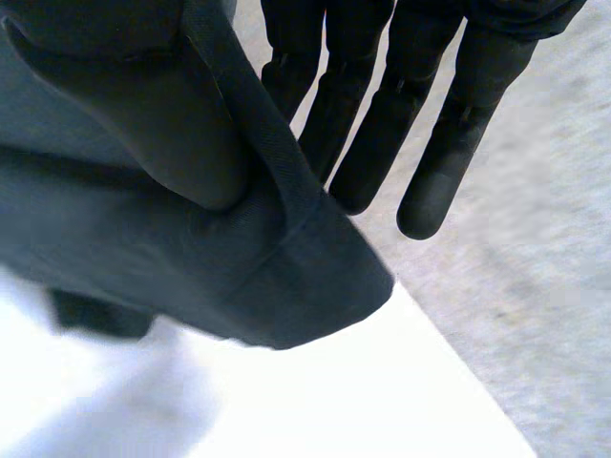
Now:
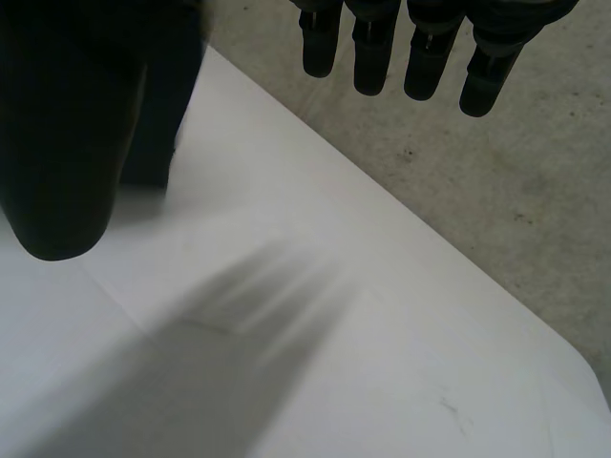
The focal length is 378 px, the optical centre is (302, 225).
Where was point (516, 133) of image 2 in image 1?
[510, 234]
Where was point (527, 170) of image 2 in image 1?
[515, 272]
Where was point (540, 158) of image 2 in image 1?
[530, 264]
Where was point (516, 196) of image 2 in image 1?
[501, 294]
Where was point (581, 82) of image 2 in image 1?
[579, 202]
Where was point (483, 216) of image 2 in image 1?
[466, 306]
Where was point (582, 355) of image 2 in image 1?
out of view
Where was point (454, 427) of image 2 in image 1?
out of view
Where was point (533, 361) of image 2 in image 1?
out of view
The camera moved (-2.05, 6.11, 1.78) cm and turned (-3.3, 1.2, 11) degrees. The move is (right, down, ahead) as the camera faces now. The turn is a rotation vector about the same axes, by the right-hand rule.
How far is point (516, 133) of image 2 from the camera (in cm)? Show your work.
Same point in image 1: (510, 234)
Lens distortion: small
With the camera's turn undone = (510, 234) rotated by (3.3, -1.2, -11) degrees = (496, 174)
Parallax in y = 174 − 133 = 41 px
Pixels from centre = 174 − 225 = -51 px
Depth = (focal length × move down − pixels from centre × move ahead) ÷ parallax = (378 × 6.11 − (-51) × 1.78) ÷ 41 = (2309.58 − (-90.78)) ÷ 41 = 2400.36 ÷ 41 = 58.5 cm
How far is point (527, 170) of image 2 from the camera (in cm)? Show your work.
Same point in image 1: (515, 272)
Lens distortion: small
With the camera's turn undone = (515, 272) rotated by (3.3, -1.2, -11) degrees = (507, 210)
Parallax in y = 210 − 170 = 40 px
Pixels from centre = 210 − 225 = -15 px
Depth = (focal length × move down − pixels from centre × move ahead) ÷ parallax = (378 × 6.11 − (-15) × 1.78) ÷ 40 = (2309.58 − (-26.7)) ÷ 40 = 2336.28 ÷ 40 = 58.4 cm
